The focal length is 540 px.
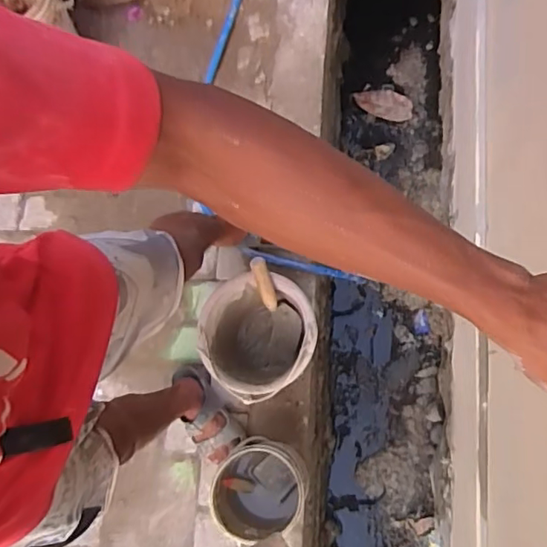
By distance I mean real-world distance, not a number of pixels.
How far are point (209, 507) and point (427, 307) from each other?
0.769m

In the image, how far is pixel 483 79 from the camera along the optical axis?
969mm

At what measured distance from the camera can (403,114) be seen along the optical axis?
1.617 meters

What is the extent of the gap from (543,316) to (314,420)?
0.961 metres

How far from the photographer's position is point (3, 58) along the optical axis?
0.266 meters

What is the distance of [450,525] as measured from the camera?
106.6cm

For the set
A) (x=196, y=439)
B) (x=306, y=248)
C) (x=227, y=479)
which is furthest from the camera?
(x=196, y=439)

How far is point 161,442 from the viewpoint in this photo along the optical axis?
1273mm

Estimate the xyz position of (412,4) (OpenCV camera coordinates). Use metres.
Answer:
(0.445, -0.831, 1.660)

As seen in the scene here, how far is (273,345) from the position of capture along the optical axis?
1.251 metres

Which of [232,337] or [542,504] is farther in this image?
[232,337]

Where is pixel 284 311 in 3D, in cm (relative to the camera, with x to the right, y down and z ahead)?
(3.5, 8.7, 121.7)

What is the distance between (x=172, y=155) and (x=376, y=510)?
136.2 cm

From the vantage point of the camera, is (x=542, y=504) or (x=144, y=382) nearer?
(x=542, y=504)

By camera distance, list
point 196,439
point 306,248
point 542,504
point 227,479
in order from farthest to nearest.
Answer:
1. point 196,439
2. point 227,479
3. point 542,504
4. point 306,248

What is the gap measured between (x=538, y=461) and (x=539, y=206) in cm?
41.4

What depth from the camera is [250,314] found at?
126.6cm

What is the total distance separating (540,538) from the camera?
73.7cm

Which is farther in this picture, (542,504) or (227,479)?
(227,479)

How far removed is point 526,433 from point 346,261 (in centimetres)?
64.9

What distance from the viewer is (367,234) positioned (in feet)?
1.090

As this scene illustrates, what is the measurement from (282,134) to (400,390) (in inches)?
50.34

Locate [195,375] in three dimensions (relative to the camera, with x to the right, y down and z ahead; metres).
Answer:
(-0.168, 0.240, 1.288)
